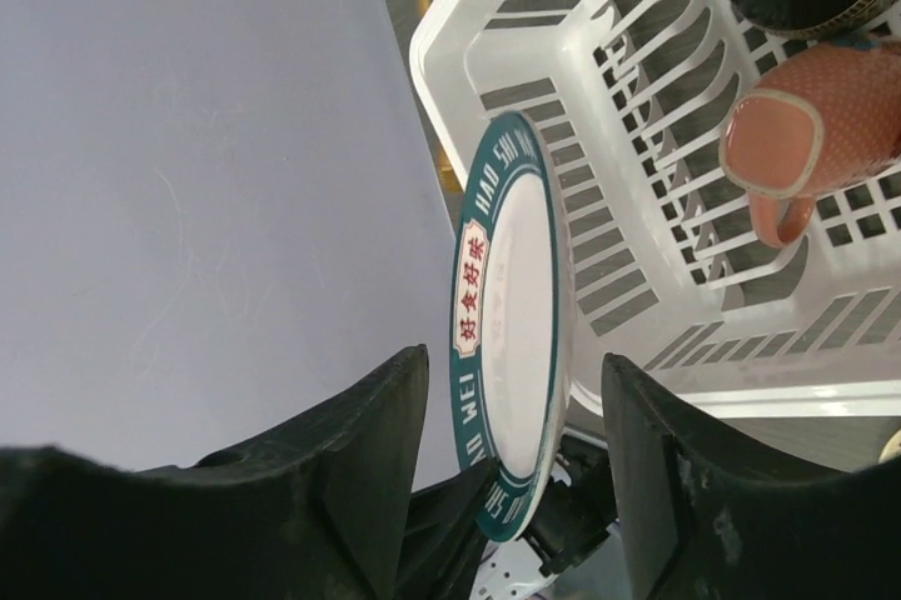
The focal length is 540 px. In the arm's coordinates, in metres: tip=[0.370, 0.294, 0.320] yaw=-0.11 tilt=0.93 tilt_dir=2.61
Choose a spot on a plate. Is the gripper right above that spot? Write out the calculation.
Plate: at (513, 278)
Where the gripper would land: (889, 175)
Error right in the image: about -0.088 m
Error up in the image: about -0.035 m
Image right, in the arm's axes = (cos(yaw), sin(yaw)) = (cos(-0.11), sin(-0.11)) = (0.994, -0.110)
Image up, in the arm's axes = (-sin(yaw), cos(yaw)) = (0.110, 0.994)
Move = error right * image right + error up * image up = -0.088 * (0.994, -0.110) + (-0.035) * (0.110, 0.994) = (-0.091, -0.025) m
Target = tip + move = (0.370, 0.294) + (-0.091, -0.025) = (0.279, 0.269) m
Distance to move = sqrt((-0.091)^2 + (-0.025)^2) = 0.094 m
Lined up (within 0.02 m)? 0.094 >= 0.02, so no
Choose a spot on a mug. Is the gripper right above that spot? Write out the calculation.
Mug: at (822, 124)
Where the gripper would land: (889, 175)
Error right in the image: about -0.012 m
Error up in the image: about 0.036 m
Image right, in the arm's axes = (cos(yaw), sin(yaw)) = (cos(-0.11), sin(-0.11)) = (0.994, -0.110)
Image up, in the arm's axes = (-sin(yaw), cos(yaw)) = (0.110, 0.994)
Move = error right * image right + error up * image up = -0.012 * (0.994, -0.110) + 0.036 * (0.110, 0.994) = (-0.008, 0.037) m
Target = tip + move = (0.370, 0.294) + (-0.008, 0.037) = (0.362, 0.331) m
Distance to move = sqrt((-0.008)^2 + 0.037^2) = 0.038 m
Lined up (within 0.02 m)? 0.038 >= 0.02, so no
